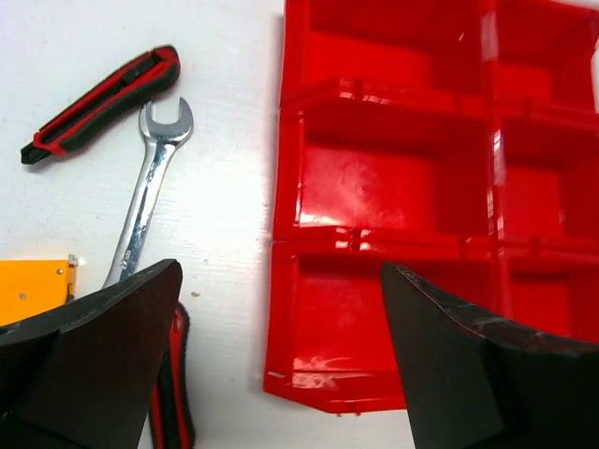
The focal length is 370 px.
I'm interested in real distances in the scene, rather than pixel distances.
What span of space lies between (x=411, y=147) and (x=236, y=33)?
20.7cm

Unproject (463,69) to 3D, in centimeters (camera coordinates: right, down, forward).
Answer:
(15.9, -14.7, 33.8)

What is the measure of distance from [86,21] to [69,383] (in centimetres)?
37.3

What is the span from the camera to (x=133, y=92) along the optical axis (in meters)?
0.318

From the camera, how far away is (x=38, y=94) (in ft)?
1.050

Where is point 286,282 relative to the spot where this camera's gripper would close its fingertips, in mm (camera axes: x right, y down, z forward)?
(1, 27, 144)

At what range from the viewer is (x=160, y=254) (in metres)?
0.318

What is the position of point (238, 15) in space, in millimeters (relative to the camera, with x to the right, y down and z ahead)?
(-55, -214, 367)

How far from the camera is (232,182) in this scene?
0.340 m

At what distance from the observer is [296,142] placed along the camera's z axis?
0.311 metres

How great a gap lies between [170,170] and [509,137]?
0.317m

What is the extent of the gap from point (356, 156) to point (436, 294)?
275 mm

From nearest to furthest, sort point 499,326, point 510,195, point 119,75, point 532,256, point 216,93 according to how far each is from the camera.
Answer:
point 499,326 → point 532,256 → point 119,75 → point 216,93 → point 510,195

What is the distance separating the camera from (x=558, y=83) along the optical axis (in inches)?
16.36

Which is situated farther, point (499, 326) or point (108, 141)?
point (108, 141)

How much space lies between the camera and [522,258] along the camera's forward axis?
0.291 m

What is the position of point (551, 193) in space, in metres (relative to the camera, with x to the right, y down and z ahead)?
(0.284, -0.038, 0.398)

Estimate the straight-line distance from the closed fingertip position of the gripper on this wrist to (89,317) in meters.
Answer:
0.076

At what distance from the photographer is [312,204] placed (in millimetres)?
347

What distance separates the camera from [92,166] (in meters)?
0.319

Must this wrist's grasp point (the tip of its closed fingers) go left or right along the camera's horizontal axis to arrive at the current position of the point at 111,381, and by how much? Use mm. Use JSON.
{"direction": "left", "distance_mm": 42}

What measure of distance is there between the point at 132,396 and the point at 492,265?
0.900 ft

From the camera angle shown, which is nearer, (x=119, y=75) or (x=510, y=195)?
(x=119, y=75)

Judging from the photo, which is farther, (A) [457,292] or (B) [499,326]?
(A) [457,292]

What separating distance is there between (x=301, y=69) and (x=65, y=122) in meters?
0.207

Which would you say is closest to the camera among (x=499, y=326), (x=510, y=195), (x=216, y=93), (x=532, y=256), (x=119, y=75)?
(x=499, y=326)

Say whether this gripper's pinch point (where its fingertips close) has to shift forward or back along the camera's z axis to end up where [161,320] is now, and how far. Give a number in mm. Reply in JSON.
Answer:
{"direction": "back", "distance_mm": 19}
